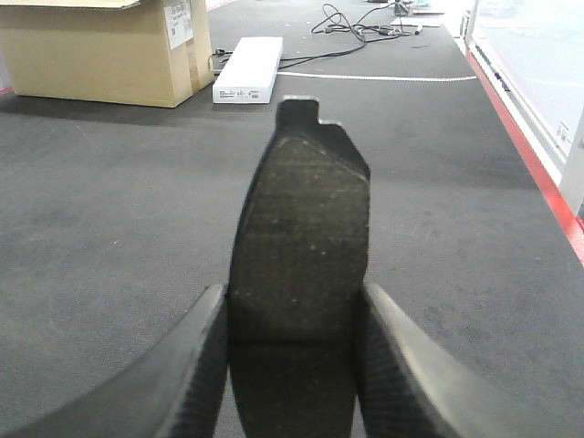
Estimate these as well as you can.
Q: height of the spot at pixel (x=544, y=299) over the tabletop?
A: 0.0 cm
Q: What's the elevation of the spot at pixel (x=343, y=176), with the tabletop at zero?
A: 30.5 cm
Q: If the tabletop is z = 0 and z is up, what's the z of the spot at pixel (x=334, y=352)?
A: 26.0 cm
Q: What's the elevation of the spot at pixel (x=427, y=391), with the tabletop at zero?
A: 29.5 cm
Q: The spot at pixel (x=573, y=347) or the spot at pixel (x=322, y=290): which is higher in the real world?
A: the spot at pixel (x=322, y=290)
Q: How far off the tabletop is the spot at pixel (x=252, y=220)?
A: 29.6 cm
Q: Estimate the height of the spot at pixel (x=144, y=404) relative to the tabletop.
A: 29.9 cm
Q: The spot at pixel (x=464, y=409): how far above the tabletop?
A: 29.8 cm
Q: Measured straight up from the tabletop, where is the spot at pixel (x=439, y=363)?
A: 29.1 cm
